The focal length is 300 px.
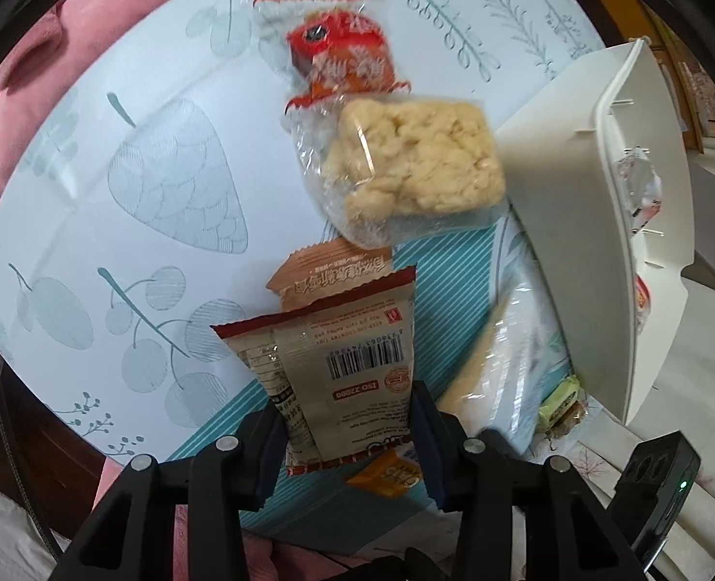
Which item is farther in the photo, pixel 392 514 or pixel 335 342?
pixel 392 514

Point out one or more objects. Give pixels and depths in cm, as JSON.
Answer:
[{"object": "orange-brown wrapped snack", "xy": [328, 272], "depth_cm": 13.4}, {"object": "red-and-orange wrapped sweet", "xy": [340, 57], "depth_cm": 9.5}, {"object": "pale yellow puffed block", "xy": [411, 165], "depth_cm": 11.6}]

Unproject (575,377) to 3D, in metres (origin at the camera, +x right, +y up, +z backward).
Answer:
(0.231, -0.085, -0.243)

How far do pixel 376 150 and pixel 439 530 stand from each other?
40.6 centimetres

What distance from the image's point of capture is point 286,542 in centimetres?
19.8

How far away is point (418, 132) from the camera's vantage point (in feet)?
0.377

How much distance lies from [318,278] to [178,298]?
70 mm

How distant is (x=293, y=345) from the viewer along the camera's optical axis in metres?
0.089

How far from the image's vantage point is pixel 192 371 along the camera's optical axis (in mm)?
137

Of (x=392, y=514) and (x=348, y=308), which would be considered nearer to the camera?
(x=348, y=308)

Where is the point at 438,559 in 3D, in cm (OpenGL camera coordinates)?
(14.0, -43.3, -32.5)

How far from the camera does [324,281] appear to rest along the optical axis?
134 mm

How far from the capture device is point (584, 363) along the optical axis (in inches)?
8.51

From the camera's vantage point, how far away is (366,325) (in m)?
0.092

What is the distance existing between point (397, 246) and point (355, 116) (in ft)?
0.235

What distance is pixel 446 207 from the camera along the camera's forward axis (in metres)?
0.125

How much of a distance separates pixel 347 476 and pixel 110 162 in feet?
0.818

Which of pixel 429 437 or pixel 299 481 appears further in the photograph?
pixel 299 481
